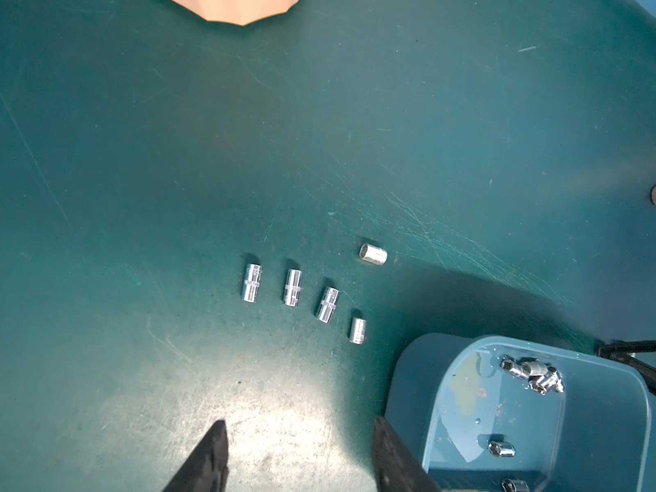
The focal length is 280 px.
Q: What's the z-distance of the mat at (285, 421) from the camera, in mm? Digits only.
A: 207
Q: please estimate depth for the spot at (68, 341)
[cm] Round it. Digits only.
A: 15
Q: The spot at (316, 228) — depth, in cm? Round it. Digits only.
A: 22
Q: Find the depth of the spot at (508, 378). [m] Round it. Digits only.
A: 0.29
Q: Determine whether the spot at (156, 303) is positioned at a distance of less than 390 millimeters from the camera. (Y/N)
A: Y
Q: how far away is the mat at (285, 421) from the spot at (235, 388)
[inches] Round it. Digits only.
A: 2
